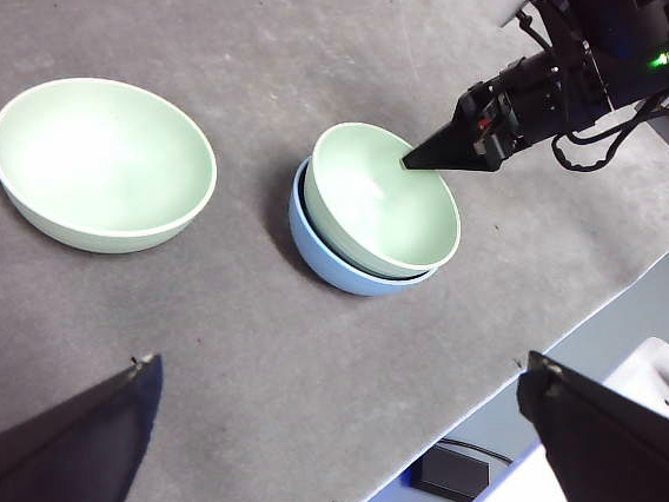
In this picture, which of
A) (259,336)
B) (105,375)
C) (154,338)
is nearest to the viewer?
(105,375)

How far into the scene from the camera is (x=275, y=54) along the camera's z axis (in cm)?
59.8

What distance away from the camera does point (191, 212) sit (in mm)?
359

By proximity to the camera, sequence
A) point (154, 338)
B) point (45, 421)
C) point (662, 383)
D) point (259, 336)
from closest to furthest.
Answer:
point (45, 421), point (154, 338), point (259, 336), point (662, 383)

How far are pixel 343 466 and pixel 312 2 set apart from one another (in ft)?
1.881

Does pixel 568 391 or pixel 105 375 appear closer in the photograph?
pixel 568 391

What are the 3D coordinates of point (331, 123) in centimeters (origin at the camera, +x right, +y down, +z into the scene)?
(-0.3, -13.5, 56.9)

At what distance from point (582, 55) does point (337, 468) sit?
0.332 metres

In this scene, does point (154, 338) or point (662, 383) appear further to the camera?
point (662, 383)

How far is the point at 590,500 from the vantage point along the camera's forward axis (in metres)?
0.103

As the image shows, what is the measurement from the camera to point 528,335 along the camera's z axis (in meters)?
0.505

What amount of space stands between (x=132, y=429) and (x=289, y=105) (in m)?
0.482

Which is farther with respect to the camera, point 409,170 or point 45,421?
point 409,170

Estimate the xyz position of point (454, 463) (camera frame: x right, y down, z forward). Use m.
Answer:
(0.292, 0.520, 1.294)

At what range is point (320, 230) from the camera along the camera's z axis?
15.71 inches

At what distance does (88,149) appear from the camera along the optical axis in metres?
0.404

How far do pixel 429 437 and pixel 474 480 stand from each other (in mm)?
1013

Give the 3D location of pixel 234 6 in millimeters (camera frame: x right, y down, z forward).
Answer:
(-112, -277, 618)

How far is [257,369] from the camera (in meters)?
0.375

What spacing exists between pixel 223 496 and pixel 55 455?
25.8 centimetres

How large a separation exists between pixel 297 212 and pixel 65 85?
0.182 meters

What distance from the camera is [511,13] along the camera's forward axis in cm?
42.5

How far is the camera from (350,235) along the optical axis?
1.246 feet
